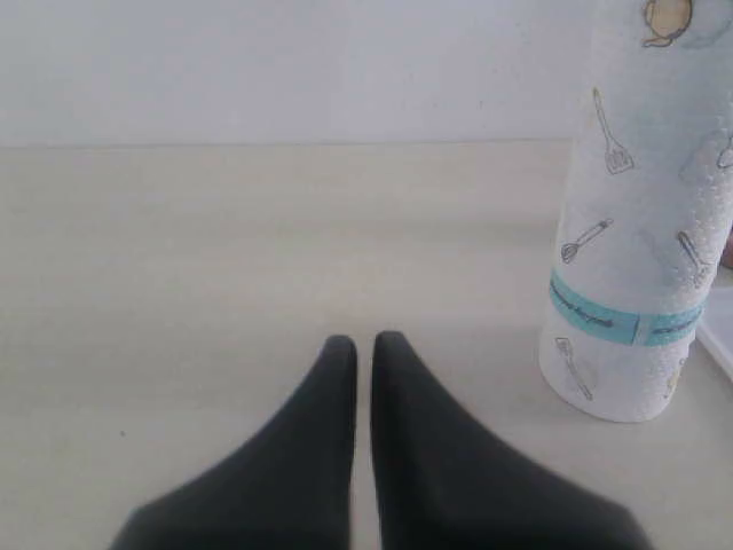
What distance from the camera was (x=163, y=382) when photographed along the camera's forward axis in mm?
368

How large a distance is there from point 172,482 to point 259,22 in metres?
0.49

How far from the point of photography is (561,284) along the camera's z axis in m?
0.32

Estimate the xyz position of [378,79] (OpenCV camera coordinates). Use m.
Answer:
(0.017, -0.199, 0.662)

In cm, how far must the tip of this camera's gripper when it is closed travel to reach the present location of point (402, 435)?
4.3

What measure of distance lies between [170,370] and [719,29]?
35.0cm

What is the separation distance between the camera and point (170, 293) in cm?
44.9

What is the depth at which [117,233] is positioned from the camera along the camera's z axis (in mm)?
529

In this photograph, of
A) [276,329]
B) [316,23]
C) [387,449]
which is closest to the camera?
[387,449]

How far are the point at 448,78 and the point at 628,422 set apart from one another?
0.45 meters

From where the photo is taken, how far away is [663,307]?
287 millimetres

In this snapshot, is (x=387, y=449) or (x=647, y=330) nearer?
(x=387, y=449)

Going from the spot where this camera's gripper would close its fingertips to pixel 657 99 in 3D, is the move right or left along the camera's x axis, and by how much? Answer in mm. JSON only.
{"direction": "right", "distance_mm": 121}

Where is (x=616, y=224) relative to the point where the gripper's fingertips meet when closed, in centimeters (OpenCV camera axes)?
(12.0, -4.4, 15.4)

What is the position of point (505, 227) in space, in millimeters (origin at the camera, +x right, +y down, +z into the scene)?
(131, -20, 524)

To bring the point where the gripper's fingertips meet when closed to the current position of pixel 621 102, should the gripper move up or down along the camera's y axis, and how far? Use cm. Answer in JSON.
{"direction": "up", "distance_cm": 9.6}

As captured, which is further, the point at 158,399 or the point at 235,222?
the point at 235,222

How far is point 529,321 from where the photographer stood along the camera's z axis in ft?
1.35

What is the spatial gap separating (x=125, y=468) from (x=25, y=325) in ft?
0.56

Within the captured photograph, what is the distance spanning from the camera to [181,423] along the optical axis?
340 mm

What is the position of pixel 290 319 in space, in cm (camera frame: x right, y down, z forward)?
(-5.5, 5.2, 41.9)

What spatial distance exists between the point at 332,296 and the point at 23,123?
493 mm

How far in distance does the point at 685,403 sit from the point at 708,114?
7.57 inches

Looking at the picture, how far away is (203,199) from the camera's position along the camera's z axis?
1.917ft

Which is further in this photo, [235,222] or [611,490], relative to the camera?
[235,222]

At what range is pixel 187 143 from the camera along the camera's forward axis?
704 millimetres

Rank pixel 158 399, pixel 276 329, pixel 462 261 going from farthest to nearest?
pixel 462 261, pixel 276 329, pixel 158 399
